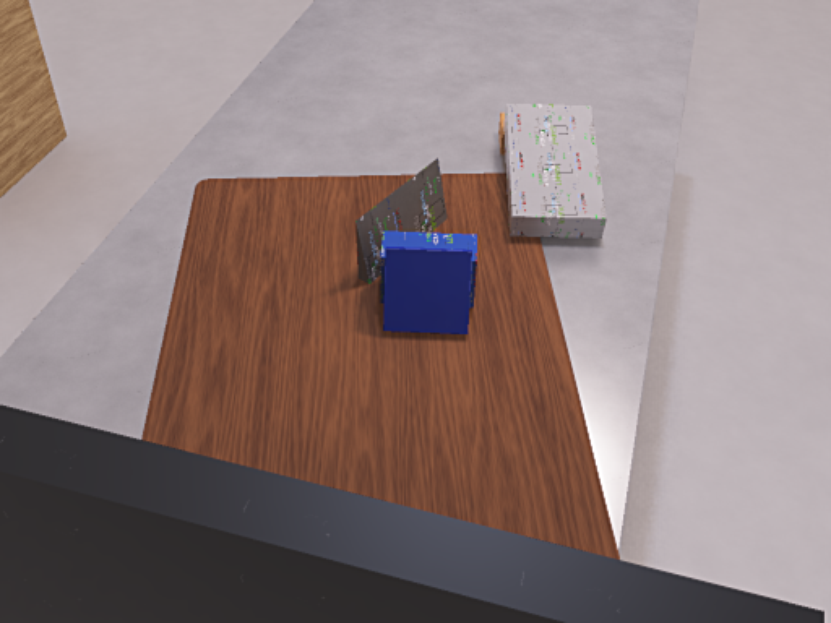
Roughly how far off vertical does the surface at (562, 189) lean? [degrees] 80
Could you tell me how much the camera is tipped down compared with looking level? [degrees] 43
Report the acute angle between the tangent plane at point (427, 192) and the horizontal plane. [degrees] 78
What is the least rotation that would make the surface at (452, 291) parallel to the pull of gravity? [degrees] 31
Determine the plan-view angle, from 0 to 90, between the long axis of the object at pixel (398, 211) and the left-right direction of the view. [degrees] 54
